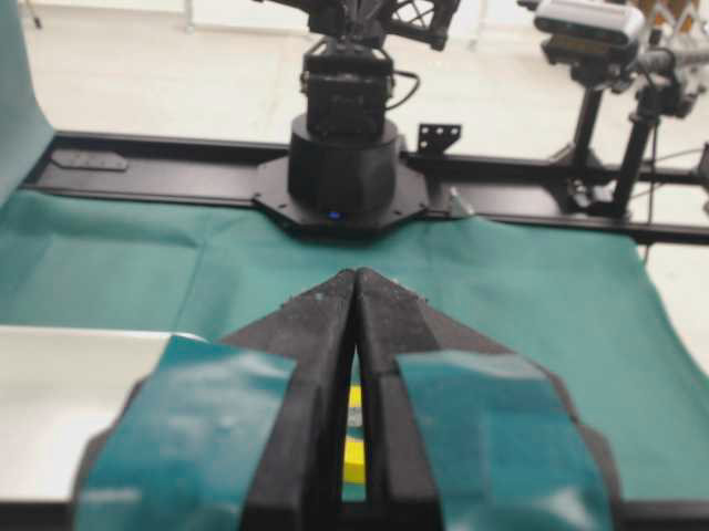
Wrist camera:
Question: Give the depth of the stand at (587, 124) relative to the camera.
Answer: Approx. 93.2 centimeters

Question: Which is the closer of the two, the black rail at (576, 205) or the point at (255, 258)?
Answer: The point at (255, 258)

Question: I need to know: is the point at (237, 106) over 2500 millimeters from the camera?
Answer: Yes

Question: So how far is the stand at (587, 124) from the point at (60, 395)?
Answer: Approx. 72.6 centimeters

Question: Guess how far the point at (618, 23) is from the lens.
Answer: Approx. 59.4 centimeters

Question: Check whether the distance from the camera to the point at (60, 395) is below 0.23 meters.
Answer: No

